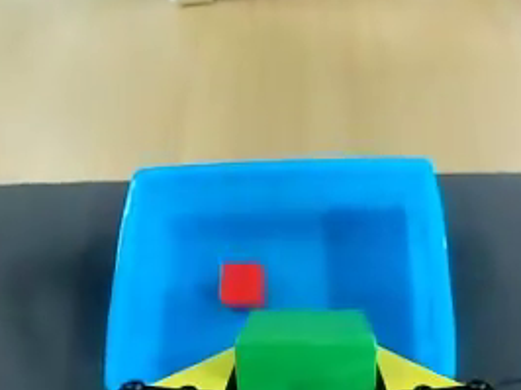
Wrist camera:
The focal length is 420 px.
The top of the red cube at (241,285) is four centimetres above the table.
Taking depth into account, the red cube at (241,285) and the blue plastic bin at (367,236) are eleven centimetres apart.
